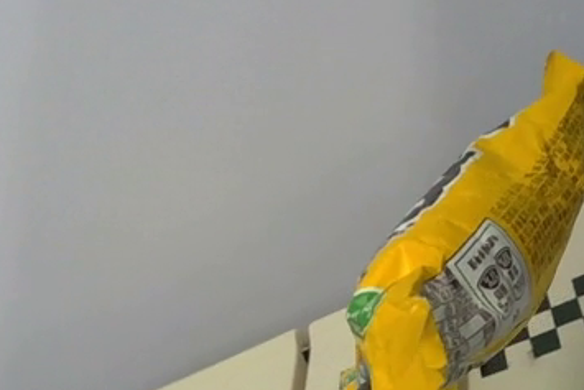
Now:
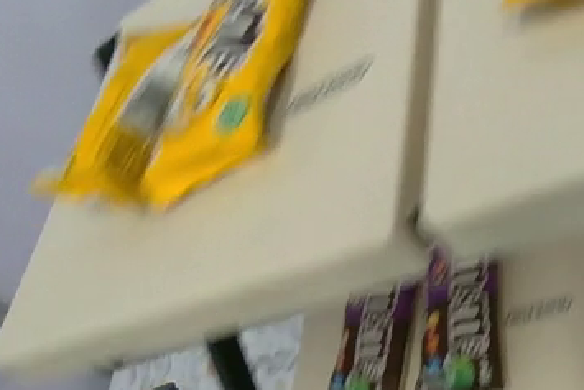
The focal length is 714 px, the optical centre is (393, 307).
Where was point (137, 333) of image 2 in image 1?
out of view
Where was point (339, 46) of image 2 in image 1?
out of view
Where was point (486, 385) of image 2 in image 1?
out of view
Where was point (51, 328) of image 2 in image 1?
out of view
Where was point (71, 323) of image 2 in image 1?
out of view
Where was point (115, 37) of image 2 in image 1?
out of view
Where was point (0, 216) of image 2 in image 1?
out of view
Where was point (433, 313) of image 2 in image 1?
out of view
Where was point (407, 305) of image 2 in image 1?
out of view
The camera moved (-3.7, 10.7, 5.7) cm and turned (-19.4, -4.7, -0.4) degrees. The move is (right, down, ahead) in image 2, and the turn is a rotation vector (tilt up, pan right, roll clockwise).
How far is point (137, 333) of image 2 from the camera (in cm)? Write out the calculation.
Same point in image 1: out of view, so can't triangulate
Depth ≈ 28.3 cm
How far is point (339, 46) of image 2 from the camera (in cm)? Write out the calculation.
Same point in image 1: out of view, so can't triangulate
Depth ≈ 28.6 cm
